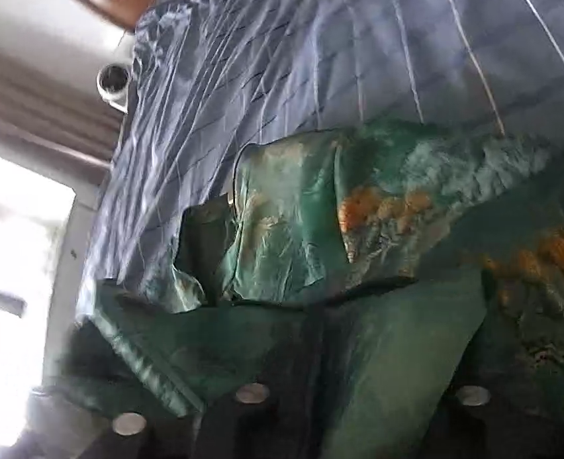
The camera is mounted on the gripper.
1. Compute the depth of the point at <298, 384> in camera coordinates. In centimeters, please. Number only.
8.6
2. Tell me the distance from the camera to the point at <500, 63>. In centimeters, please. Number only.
18.5
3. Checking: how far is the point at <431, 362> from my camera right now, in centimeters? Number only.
8.7
